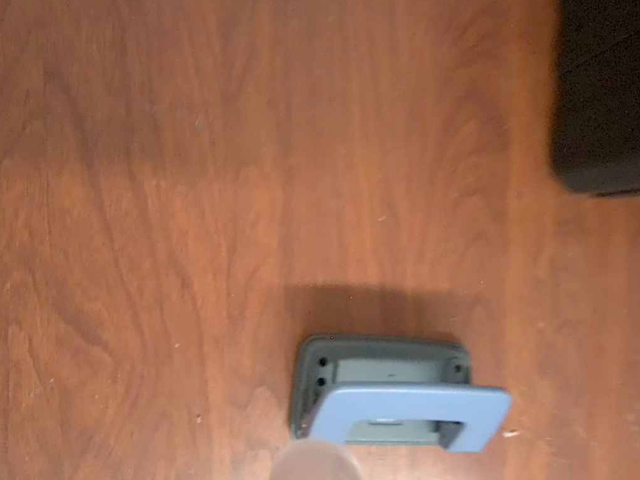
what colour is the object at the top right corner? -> black
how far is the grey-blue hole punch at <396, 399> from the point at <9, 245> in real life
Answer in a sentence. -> Taking depth into account, the point at <9, 245> and the grey-blue hole punch at <396, 399> are 20.8 centimetres apart.
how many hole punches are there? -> one
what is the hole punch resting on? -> a wooden surface
